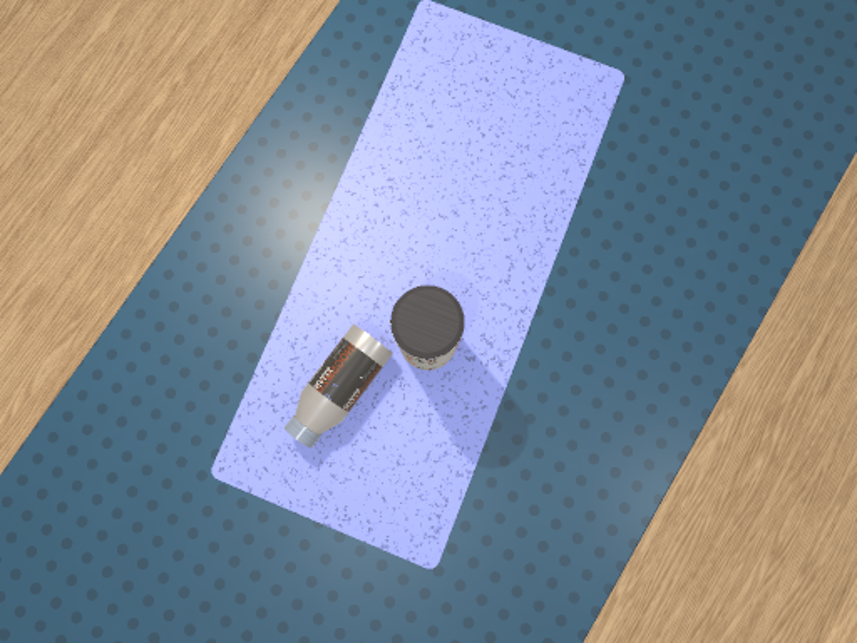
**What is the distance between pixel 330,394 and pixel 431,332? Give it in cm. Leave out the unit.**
13.0

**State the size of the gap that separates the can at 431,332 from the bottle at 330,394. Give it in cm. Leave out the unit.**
0.7

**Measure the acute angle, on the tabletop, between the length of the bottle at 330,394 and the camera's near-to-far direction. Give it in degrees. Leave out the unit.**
37

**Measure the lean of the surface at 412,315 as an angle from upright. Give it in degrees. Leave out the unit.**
90

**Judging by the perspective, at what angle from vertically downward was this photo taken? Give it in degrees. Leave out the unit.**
8

